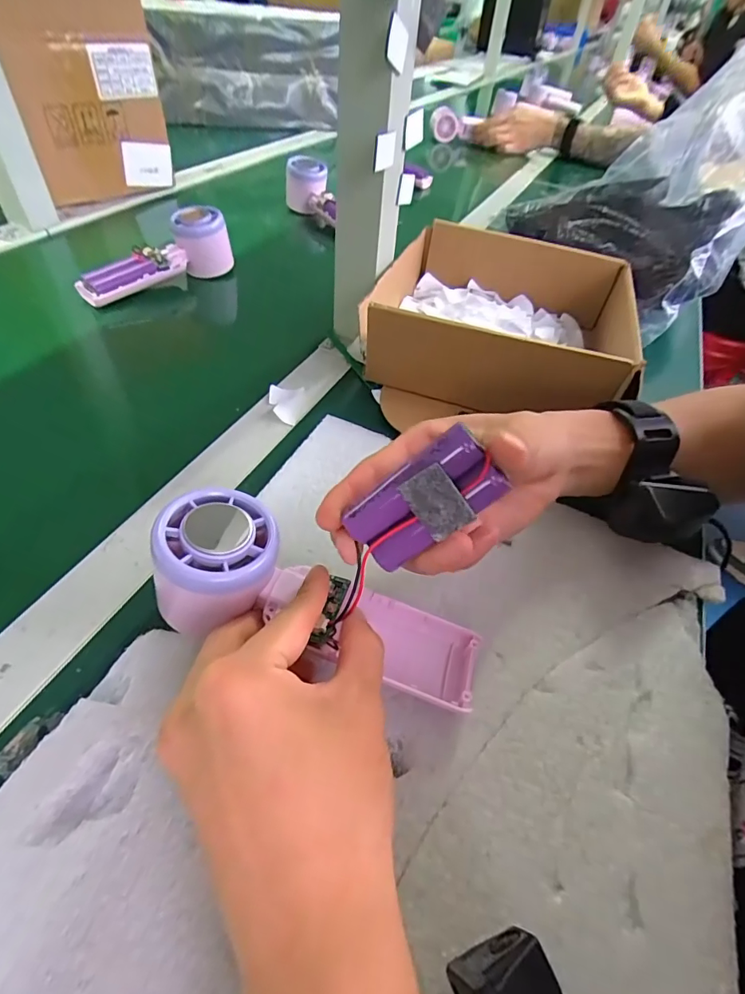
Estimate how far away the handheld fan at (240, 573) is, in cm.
23.2
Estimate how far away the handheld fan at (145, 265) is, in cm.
48.6
